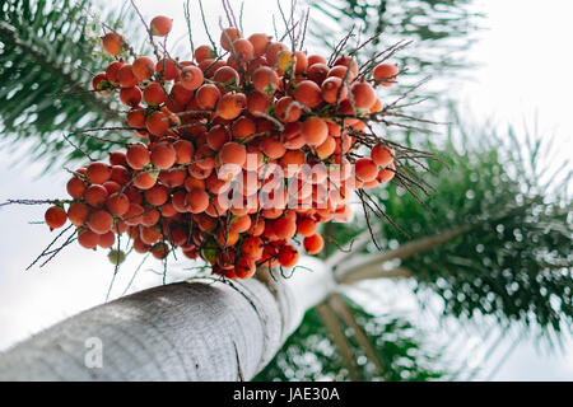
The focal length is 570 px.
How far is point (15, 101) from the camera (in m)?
0.819
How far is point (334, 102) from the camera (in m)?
0.550
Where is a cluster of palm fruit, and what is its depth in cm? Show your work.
Pixel: (231, 151)
Opposite edges: (47, 210), (381, 108)
Size in the image = sqrt((381 - 47)^2 + (210 - 108)^2) = 349 px
True size: about 37.0 cm
Depth = focal length * true size / size in the image = 570 * 37.0 / 349 = 60.4 cm
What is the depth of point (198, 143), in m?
0.603
